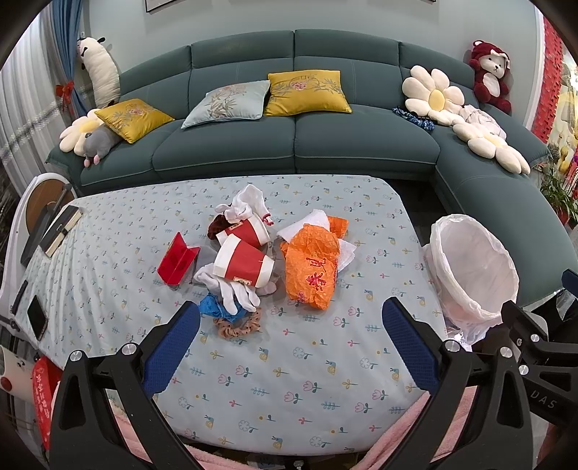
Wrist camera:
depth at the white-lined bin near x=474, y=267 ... 43.4 cm
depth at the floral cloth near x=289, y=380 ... 26.0 cm
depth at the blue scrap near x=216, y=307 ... 29.9 cm
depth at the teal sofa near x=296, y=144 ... 88.6 cm
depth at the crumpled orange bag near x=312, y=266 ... 33.9 cm
